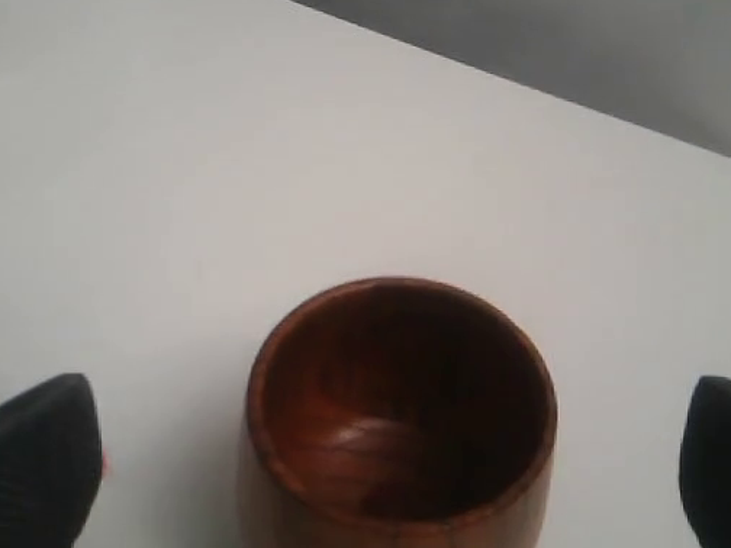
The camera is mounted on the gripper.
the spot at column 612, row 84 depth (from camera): 41.4 centimeters
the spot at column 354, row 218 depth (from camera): 31.7 centimeters
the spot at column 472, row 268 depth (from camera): 30.1 centimeters
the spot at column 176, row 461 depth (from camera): 22.7 centimeters
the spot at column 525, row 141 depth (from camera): 37.2 centimeters
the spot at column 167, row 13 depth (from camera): 42.7 centimeters
